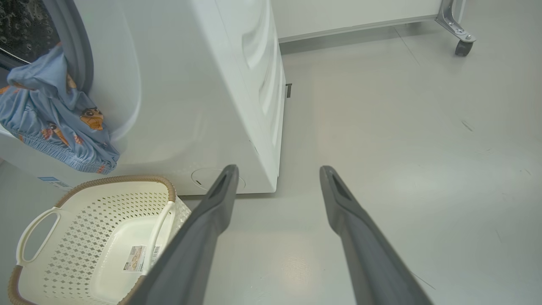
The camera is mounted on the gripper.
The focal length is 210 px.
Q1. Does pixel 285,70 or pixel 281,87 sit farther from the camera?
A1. Pixel 285,70.

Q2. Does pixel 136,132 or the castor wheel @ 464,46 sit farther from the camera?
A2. The castor wheel @ 464,46.

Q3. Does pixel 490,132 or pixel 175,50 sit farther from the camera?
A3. Pixel 490,132.

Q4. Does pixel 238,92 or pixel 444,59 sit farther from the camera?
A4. Pixel 444,59.

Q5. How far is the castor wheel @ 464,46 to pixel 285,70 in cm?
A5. Approx. 57.5 cm.

